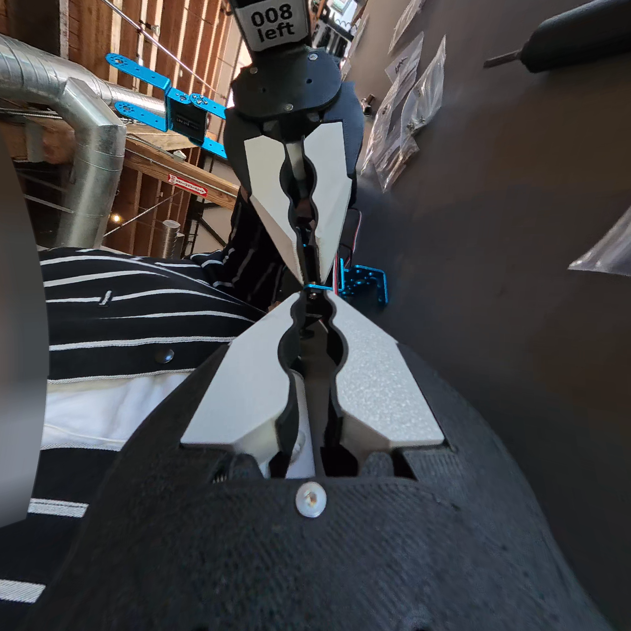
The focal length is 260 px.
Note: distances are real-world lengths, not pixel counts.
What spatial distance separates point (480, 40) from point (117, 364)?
13.30 inches

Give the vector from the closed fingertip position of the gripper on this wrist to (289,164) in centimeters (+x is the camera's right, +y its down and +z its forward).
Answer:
(-1.5, -8.3, 1.5)

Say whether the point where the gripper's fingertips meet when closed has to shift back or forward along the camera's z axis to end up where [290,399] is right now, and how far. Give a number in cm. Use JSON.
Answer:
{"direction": "back", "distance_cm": 7.8}

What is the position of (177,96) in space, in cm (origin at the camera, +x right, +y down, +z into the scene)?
(-17.6, -27.9, 33.7)

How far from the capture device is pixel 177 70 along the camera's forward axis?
495.1cm

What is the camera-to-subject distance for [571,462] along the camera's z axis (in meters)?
0.072

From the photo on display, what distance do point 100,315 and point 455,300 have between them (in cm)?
28.4

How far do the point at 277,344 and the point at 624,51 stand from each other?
0.150m

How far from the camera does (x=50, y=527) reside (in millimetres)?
137

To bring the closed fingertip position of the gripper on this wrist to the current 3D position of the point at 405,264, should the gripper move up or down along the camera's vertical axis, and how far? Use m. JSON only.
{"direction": "up", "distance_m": 0.019}

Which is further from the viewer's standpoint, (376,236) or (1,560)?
(376,236)

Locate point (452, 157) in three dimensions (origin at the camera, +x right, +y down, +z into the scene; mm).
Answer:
(81, -93, 156)

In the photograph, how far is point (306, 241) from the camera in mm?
193

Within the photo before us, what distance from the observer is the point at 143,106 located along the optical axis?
3.346 meters

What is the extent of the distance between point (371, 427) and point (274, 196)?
0.141 m

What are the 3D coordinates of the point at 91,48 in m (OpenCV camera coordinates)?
(-2.583, -3.072, 3.049)

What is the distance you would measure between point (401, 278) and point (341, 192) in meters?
0.064

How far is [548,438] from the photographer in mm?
78

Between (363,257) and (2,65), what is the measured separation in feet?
9.307

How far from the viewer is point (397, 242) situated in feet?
0.603

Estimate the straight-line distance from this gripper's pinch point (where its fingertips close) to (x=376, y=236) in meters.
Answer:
0.096

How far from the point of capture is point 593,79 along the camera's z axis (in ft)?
0.316

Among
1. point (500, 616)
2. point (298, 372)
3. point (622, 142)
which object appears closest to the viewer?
point (500, 616)

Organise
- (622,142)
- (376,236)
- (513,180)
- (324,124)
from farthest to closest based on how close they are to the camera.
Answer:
(376,236), (324,124), (513,180), (622,142)

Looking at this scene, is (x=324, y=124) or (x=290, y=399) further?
(x=324, y=124)

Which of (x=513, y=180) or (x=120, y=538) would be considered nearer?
(x=120, y=538)

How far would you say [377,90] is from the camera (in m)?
0.323
